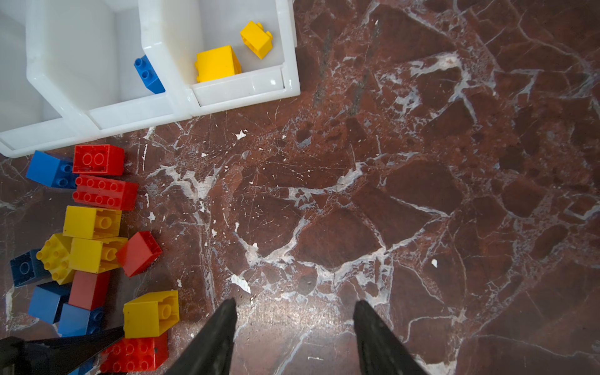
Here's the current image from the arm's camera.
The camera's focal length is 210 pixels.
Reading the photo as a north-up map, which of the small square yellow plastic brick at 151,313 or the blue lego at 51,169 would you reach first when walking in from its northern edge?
The blue lego

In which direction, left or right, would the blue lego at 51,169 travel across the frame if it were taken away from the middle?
Left

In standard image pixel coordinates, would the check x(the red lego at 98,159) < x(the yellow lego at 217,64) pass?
Yes

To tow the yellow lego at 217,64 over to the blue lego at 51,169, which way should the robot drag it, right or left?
Left

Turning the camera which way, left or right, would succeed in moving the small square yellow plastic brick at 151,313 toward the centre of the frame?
Left

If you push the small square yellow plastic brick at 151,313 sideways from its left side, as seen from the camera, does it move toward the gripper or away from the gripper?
Toward the gripper

